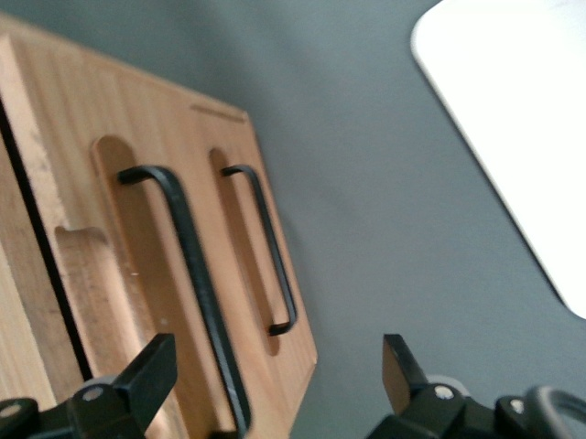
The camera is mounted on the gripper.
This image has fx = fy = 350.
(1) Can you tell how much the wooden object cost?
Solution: No, I can't tell its price from what I can see.
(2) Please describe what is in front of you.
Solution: On the left is a light wooden object with carved recesses and two curved black handles, resting against a plain grey background. A white object with a rounded corner is at the upper right. Parts of my black gripper show along the bottom edge.
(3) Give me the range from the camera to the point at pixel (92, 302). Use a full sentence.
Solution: Measured from the camera, the point at pixel (92, 302) is 6.6 inches away.
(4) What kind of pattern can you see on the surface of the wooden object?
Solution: Natural wood grain
